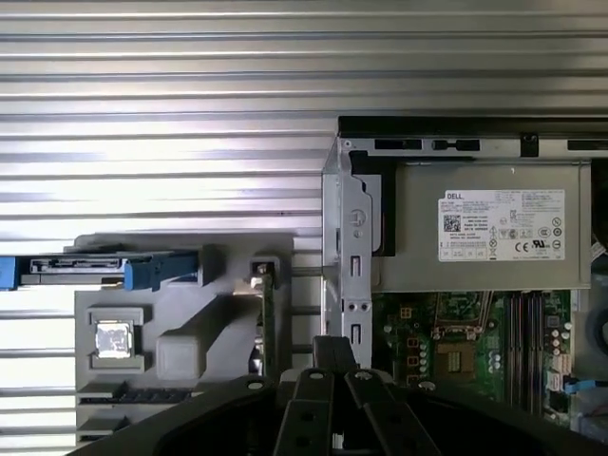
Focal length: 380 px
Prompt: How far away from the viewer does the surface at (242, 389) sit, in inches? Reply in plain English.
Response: The depth is 4.2 inches.

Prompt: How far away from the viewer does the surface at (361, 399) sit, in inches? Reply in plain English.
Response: The depth is 4.0 inches.

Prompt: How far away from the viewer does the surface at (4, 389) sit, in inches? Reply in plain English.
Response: The depth is 14.9 inches.

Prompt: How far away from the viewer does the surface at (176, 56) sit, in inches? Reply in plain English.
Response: The depth is 14.7 inches.

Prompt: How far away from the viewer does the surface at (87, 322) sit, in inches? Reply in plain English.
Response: The depth is 14.3 inches.

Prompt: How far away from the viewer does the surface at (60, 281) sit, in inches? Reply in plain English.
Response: The depth is 8.8 inches.

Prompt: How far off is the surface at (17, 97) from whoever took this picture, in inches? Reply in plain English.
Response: Approximately 14.8 inches.

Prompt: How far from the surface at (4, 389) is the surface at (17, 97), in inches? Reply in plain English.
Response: Around 11.7 inches.

